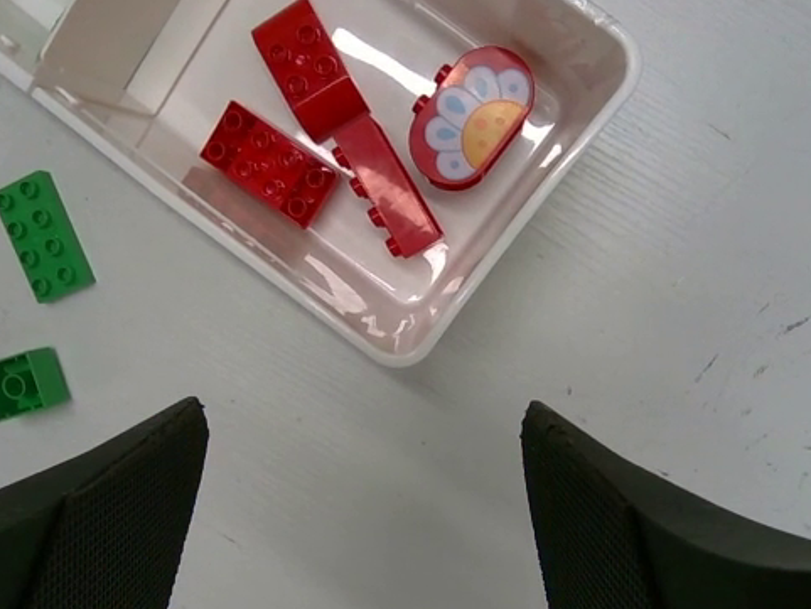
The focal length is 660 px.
To swap the green lego seen at (39, 228) and the red lego seen at (275, 169), which way should someone at the camera slide the green lego seen at (39, 228), left or right?
Answer: right
To move the green lego seen at (39, 228) onto the spot of the red lego seen at (275, 169) by the shortest path, which way does it go in the image, left or right?
Answer: right
